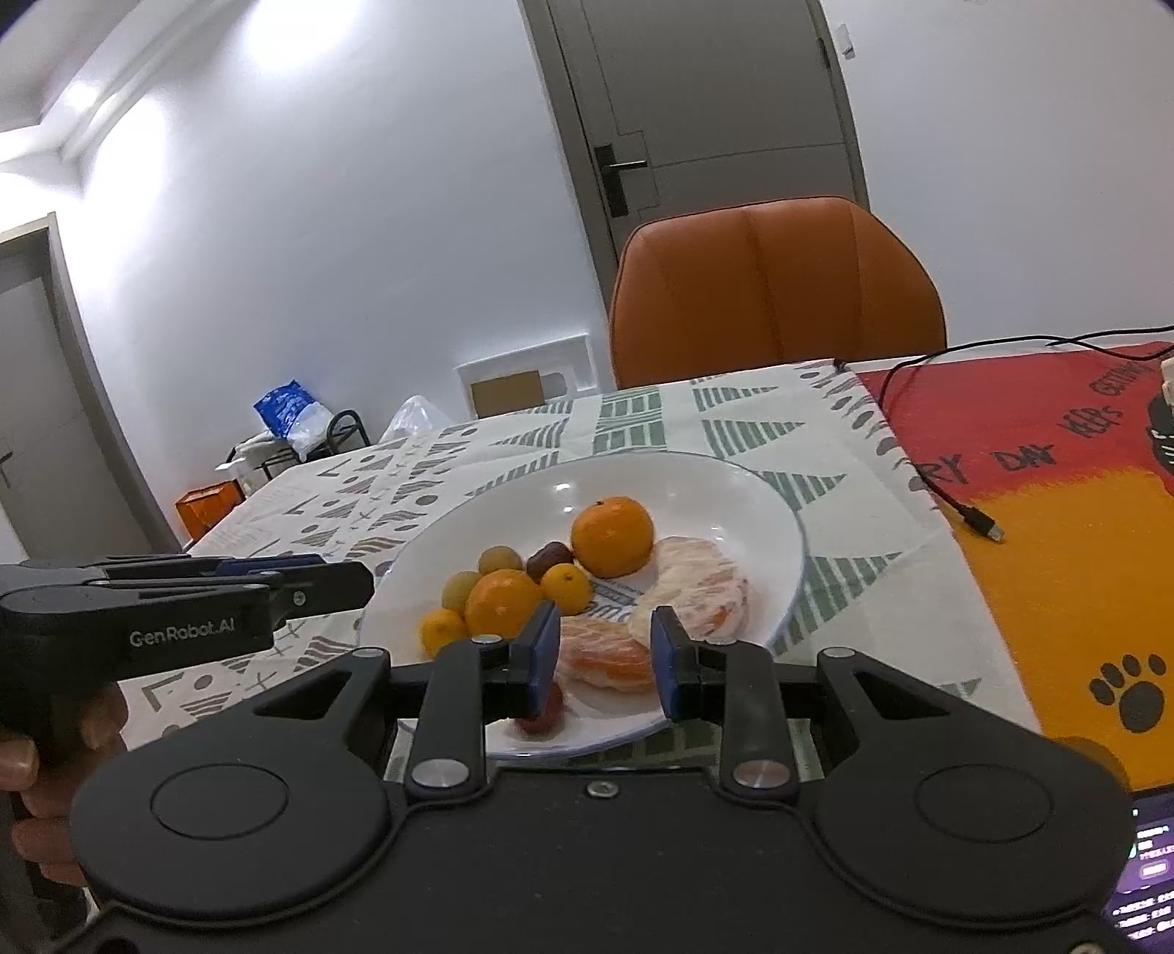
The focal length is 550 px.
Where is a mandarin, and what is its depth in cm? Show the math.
Pixel: (613, 536)
Endpoints: (571, 546), (654, 528)
Apparent size = √((654 − 571)² + (546 − 528)²) = 85 px
Real size ≈ 4.2 cm
Depth = focal length × real size ÷ apparent size = 550 × 4.2 ÷ 85 = 27.2 cm
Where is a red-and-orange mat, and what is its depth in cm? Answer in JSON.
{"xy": [1065, 529], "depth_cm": 21.8}
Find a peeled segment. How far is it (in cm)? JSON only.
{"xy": [606, 654], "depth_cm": 20.3}
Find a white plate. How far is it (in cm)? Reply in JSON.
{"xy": [742, 500], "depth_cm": 26.4}
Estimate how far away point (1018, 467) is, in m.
0.277
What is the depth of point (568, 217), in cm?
154.3
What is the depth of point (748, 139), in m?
1.360
